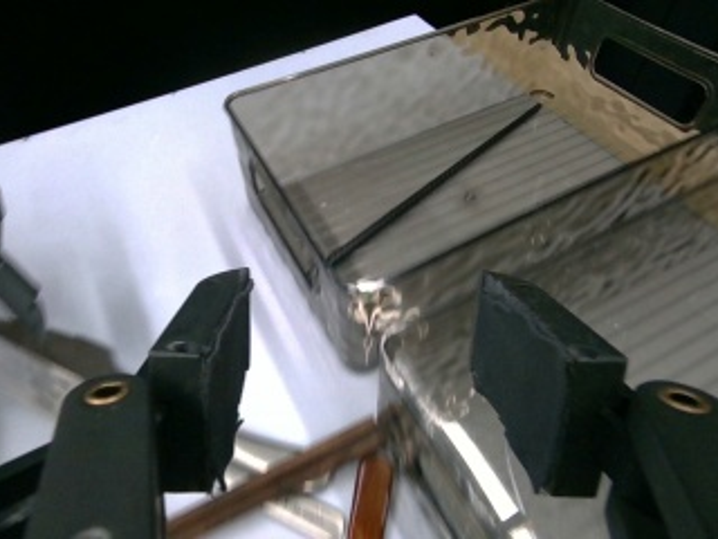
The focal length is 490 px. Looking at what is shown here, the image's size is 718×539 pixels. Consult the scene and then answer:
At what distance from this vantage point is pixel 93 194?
0.336m

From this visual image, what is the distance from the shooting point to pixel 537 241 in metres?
0.230

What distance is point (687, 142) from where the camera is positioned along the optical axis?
0.801 feet

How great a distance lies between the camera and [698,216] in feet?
0.833

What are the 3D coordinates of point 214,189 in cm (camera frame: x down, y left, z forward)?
(-5.6, 10.3, 33.7)

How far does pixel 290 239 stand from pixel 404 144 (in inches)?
5.59

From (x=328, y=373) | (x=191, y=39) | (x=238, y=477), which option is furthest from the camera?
(x=191, y=39)

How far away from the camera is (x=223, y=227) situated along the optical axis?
0.314m

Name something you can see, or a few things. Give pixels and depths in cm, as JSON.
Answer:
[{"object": "black chopstick", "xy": [434, 183], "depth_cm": 33.4}]

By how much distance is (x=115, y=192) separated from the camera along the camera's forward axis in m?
0.337

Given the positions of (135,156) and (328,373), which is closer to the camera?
(328,373)

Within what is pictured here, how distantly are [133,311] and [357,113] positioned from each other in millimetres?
191

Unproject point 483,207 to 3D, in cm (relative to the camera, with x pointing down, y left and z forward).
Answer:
(-4.0, -7.9, 32.1)

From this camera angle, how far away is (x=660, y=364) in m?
0.254

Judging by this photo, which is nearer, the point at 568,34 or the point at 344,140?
the point at 344,140

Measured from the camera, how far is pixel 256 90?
0.277 m

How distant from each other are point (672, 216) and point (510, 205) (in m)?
0.100

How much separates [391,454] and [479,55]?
0.900 feet
